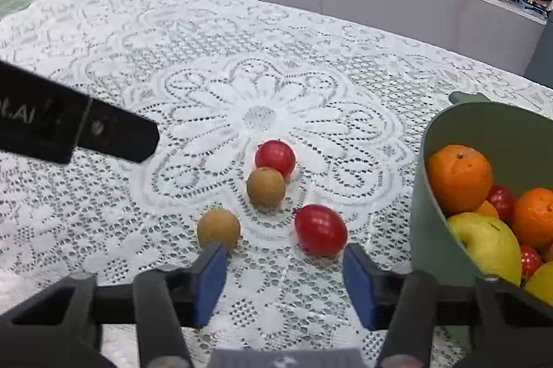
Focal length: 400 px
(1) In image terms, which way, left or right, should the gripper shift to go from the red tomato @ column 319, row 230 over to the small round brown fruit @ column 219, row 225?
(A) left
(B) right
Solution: A
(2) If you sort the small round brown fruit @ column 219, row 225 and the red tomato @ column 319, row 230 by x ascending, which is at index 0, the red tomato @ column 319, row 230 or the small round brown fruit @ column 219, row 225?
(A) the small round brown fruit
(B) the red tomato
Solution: A
